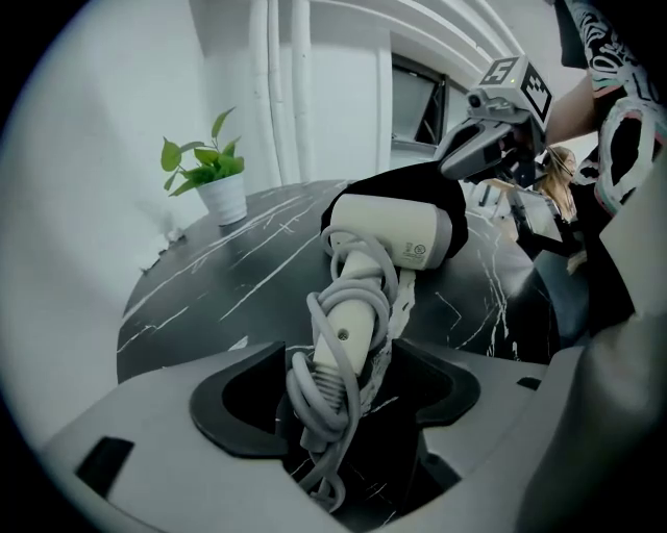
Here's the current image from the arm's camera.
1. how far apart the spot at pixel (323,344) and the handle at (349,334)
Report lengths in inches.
0.6
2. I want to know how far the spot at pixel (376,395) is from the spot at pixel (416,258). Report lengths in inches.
4.7
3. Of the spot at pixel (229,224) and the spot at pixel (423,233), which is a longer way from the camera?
spot at pixel (229,224)
